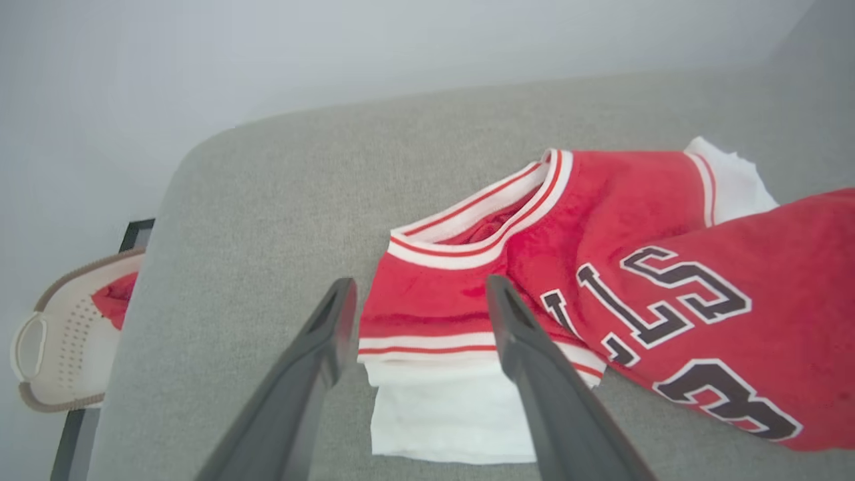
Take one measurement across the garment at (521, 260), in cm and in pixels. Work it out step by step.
Actual size: about 14.4 cm
Edges: (468, 198), (609, 362)
Size in the image = sqrt((609 - 468)^2 + (362 - 198)^2) = 216 px
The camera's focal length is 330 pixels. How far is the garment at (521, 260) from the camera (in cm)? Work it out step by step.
Distance = focal length * actual size / size in the image = 330 * 14.4 / 216 = 22.0 cm
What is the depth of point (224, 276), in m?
0.277
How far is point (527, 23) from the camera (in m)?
0.479
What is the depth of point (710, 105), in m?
0.344
